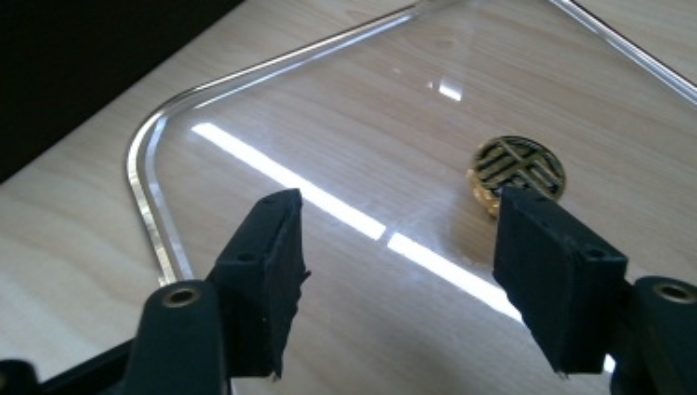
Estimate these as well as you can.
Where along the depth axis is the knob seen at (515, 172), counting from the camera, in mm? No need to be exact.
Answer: Approx. 138 mm.
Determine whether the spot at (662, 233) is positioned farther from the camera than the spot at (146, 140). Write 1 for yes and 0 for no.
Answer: 0
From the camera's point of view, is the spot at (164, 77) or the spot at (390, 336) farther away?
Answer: The spot at (164, 77).
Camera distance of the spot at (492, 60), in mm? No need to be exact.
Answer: Approx. 209 mm.
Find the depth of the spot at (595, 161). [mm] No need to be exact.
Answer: Approx. 173 mm.
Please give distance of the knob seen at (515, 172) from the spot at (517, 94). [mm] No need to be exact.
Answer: Approx. 77 mm.
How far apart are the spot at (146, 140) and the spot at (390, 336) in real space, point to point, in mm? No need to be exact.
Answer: Approx. 140 mm.
